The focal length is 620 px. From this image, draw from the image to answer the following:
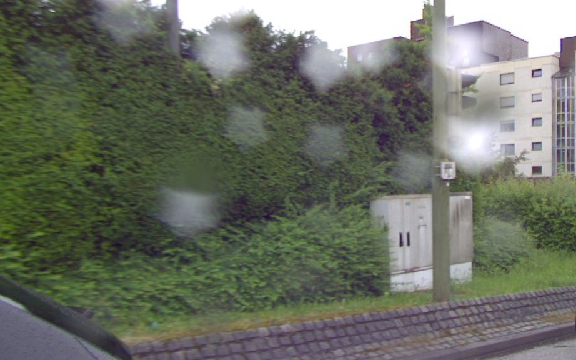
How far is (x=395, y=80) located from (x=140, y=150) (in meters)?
5.79

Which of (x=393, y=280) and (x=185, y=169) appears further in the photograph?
(x=393, y=280)

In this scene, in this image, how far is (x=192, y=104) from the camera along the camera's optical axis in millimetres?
7300

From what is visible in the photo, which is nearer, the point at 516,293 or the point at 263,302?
the point at 263,302

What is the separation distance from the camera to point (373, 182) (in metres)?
9.33

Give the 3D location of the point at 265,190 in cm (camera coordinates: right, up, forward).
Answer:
(-26, -13, 789)

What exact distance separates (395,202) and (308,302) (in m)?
2.37

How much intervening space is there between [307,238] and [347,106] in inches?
96.8

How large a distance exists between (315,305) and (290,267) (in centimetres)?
72

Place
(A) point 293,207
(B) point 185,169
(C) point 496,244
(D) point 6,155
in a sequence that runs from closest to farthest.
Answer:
(D) point 6,155 < (B) point 185,169 < (A) point 293,207 < (C) point 496,244

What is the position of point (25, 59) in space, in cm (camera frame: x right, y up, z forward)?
(-245, 109, 621)

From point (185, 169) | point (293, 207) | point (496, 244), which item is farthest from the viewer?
point (496, 244)

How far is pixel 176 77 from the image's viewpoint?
7.28m

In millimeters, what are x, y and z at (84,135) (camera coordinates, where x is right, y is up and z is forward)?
(-1927, 394, 6193)

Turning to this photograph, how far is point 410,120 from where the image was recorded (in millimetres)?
10700

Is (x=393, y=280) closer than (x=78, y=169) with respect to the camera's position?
No

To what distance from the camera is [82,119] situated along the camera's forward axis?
20.6ft

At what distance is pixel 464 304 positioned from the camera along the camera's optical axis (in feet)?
23.9

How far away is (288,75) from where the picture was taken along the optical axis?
883cm

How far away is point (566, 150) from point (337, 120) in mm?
69491

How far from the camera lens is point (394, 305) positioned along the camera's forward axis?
699 cm

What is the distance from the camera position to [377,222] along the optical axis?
835 cm

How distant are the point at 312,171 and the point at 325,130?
668mm
